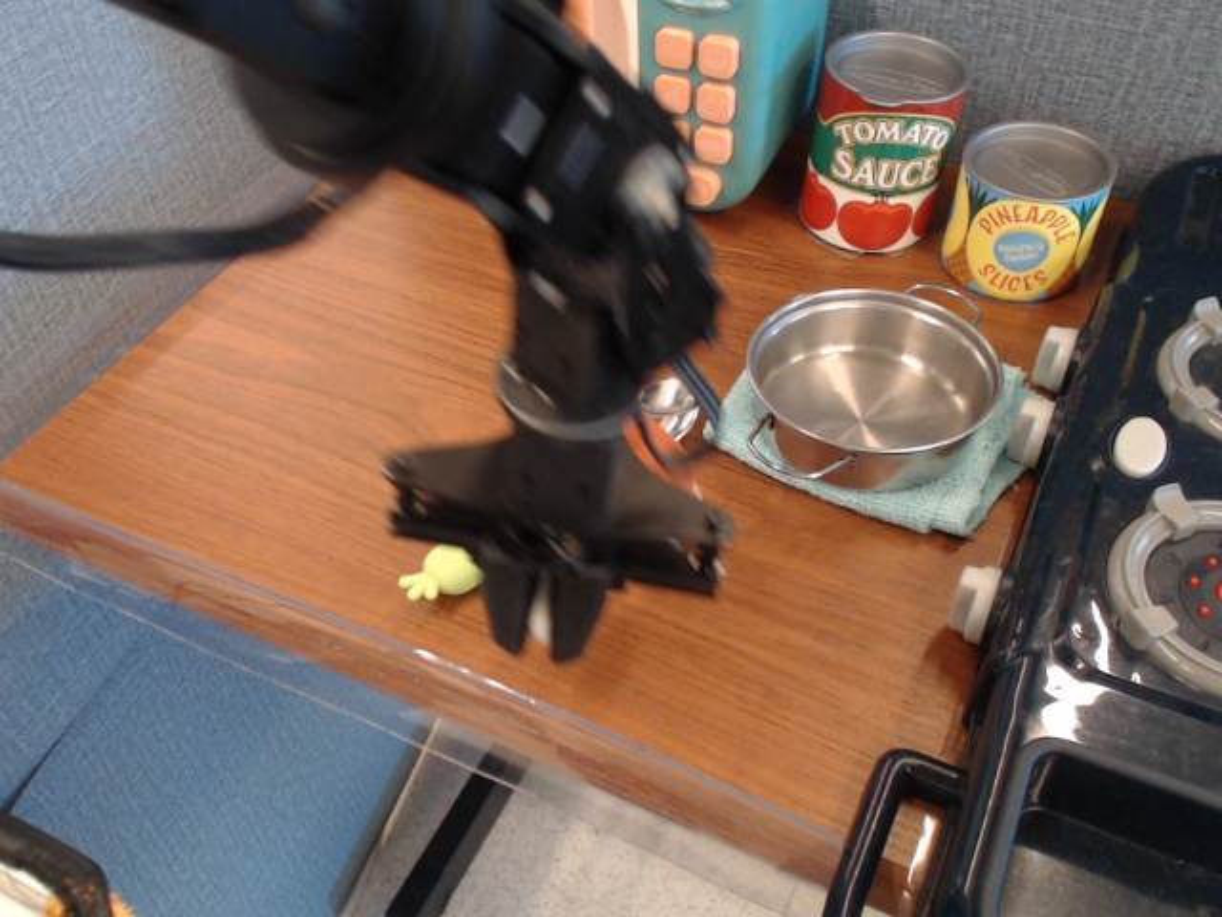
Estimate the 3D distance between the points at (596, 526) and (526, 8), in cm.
16.3
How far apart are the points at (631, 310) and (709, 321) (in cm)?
3.9
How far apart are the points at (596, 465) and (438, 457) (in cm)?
5.6
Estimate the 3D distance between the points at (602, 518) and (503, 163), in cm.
13.6
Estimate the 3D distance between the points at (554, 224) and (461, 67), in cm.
5.5
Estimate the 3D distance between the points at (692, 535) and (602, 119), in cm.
14.5
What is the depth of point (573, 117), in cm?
21.4
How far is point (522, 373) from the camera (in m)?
0.300
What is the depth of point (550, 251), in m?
0.284
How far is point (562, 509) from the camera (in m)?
0.324
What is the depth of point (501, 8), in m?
0.175
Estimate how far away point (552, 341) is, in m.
0.283
